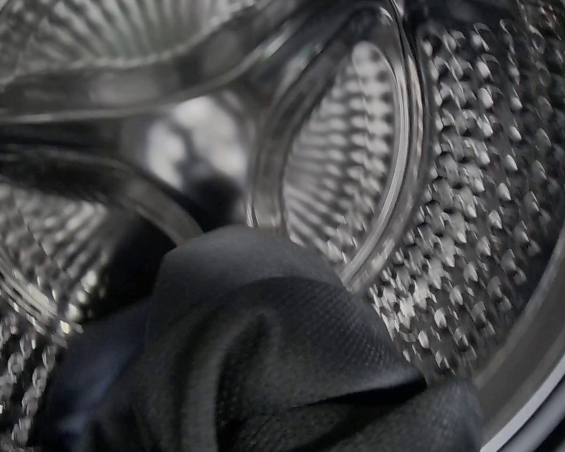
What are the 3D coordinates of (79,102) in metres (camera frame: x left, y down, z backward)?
(0.142, -0.098, -0.134)

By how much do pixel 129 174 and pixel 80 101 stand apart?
0.068 meters

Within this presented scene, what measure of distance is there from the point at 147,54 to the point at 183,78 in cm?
3.3

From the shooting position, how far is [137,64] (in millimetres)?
140

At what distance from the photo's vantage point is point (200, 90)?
158 millimetres

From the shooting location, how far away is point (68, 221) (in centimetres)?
16.2

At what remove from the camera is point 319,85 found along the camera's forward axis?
0.198m

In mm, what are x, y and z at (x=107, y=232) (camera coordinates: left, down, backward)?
(152, 2, -181)

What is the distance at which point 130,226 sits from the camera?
0.605 ft

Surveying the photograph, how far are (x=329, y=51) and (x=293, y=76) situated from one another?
44 mm

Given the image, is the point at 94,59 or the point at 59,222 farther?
the point at 59,222

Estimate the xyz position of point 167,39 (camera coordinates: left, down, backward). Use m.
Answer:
(0.074, -0.136, -0.142)

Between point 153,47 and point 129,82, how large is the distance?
0.030 meters

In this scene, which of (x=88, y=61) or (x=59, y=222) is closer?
(x=88, y=61)

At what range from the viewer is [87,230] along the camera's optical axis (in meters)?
0.173

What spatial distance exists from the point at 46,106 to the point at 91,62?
1.92 inches

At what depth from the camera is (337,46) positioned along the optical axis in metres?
0.190

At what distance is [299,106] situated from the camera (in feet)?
0.642

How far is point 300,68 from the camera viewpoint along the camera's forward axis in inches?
7.20

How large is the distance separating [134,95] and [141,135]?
3.0 cm
